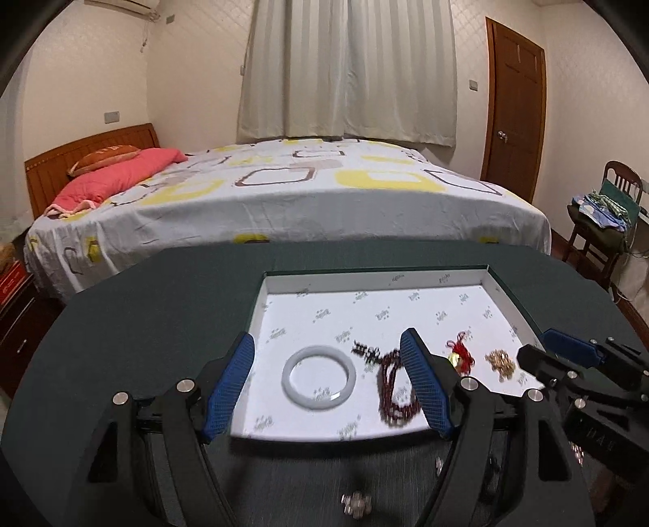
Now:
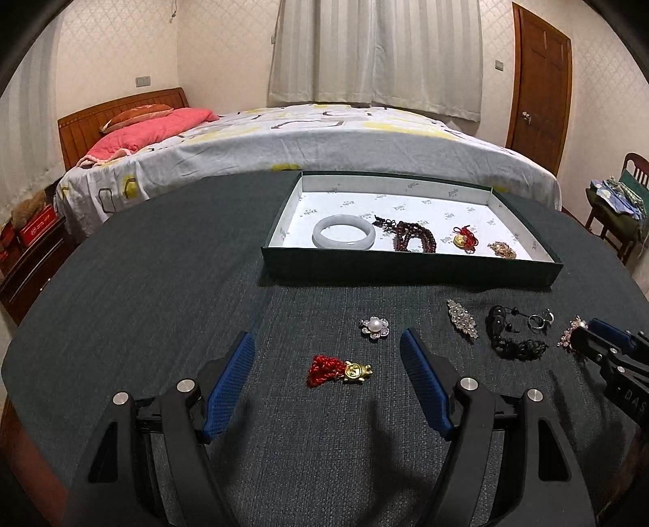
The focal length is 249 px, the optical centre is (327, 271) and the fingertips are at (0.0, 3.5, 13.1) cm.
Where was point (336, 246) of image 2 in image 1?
[311, 408]
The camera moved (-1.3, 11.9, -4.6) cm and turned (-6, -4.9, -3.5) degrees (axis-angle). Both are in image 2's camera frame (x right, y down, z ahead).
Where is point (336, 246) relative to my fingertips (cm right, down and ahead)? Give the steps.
Same point in image 1: (311, 408)
Lens distortion: too large to triangulate
Depth by eye ≈ 25.5 cm
Right of the camera = (x - centre x) * depth / focal length = (336 - 327) * 25.5 / 249 = 0.9 cm
Down from the camera = (y - centre y) * depth / focal length = (246 - 271) * 25.5 / 249 = -2.6 cm
From the fingertips = (right, down, depth) - fingertips = (0.9, -2.6, 25.5) - (0.0, 3.5, 13.1) = (0.9, -6.1, 12.4) cm
If I closed now, would that point be between the fingertips? no
